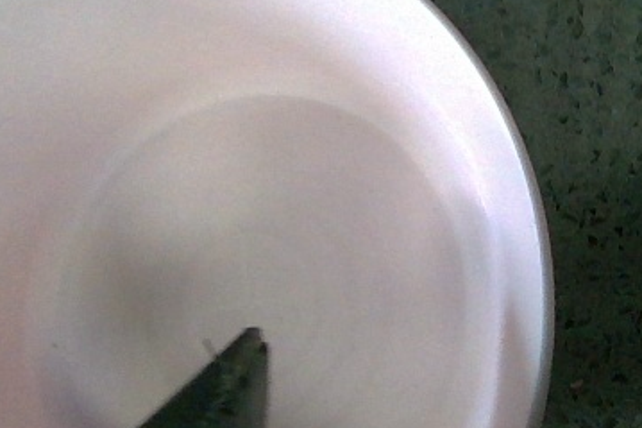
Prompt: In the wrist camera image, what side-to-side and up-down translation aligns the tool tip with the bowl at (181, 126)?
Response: Left by 2.3 inches; up by 0.3 inches.

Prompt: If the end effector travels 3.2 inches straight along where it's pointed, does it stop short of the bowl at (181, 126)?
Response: No.

